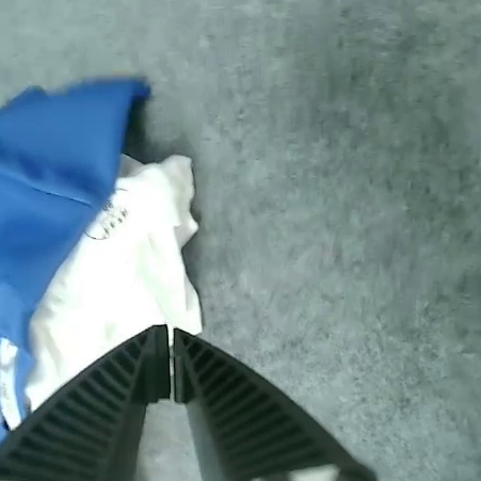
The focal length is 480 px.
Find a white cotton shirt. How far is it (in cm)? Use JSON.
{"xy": [125, 289], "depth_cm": 25.4}
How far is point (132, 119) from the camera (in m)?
0.267
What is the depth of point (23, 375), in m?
0.245
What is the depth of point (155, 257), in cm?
25.2
